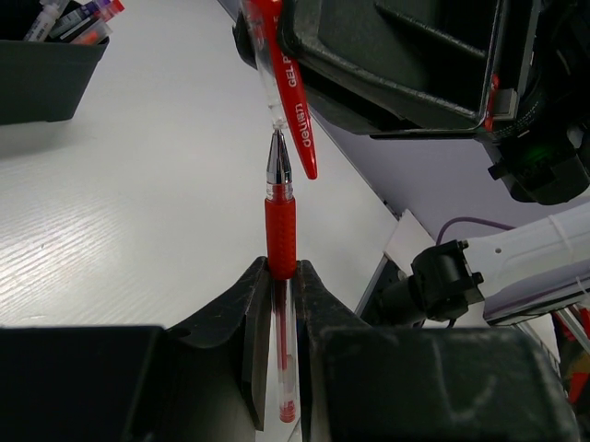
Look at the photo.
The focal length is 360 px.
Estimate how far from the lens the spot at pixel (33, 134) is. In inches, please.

Looks like 13in.

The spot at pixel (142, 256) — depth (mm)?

Around 333mm.

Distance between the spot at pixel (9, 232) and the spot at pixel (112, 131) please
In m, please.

About 0.15m, straight-line.

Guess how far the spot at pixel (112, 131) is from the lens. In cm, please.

I'd estimate 38cm.

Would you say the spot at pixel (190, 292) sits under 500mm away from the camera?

yes

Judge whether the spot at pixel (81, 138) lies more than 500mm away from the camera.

no

